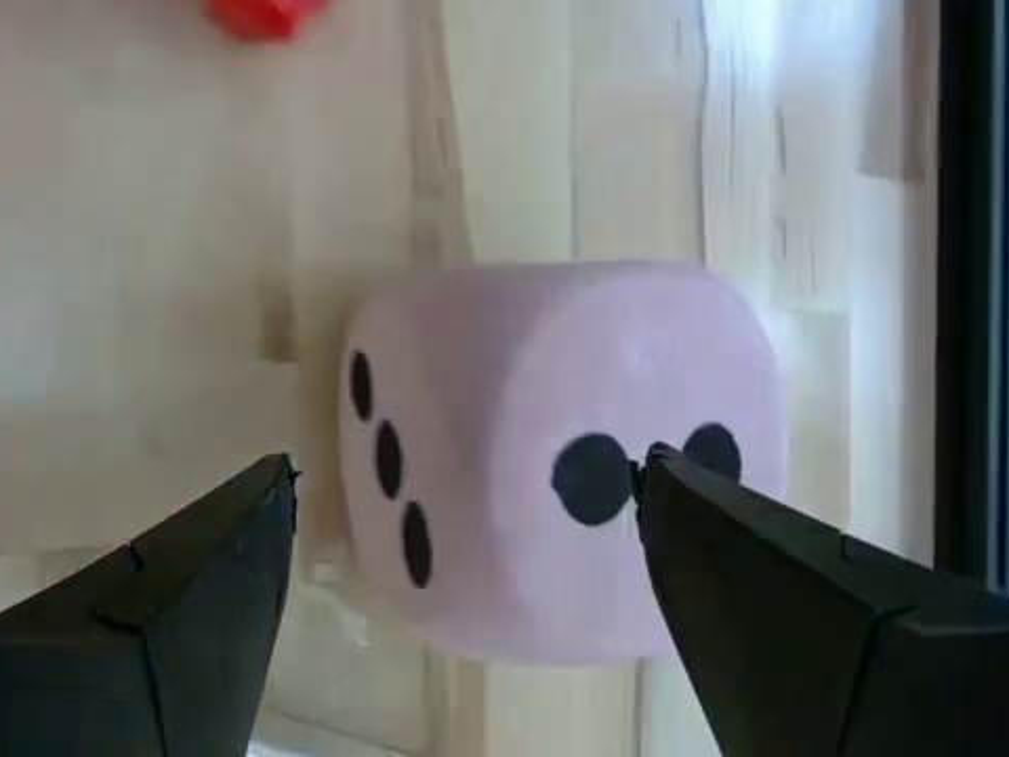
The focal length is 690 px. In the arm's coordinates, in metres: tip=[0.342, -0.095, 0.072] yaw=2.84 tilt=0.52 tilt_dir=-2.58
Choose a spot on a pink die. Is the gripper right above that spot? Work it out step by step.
Pink die: at (526, 369)
Going straight down, the gripper lands at: (433, 474)
Error right in the image ≈ 0.012 m
Error up in the image ≈ 0.019 m
Image right, in the arm's axes = (cos(yaw), sin(yaw)) = (cos(2.84), sin(2.84)) = (-0.955, 0.297)
Image up, in the arm's axes = (-sin(yaw), cos(yaw)) = (-0.297, -0.955)
Move = error right × image right + error up × image up = 0.012 × (-0.955, 0.297) + 0.019 × (-0.297, -0.955) = (-0.017, -0.015) m
Goal = tip + move = (0.342, -0.095) + (-0.017, -0.015) = (0.325, -0.110) m
Distance to move = √((-0.017)² + (-0.015)²) = 0.023 m
Lined up (within 0.02 m)? 0.023 ≥ 0.02, so no
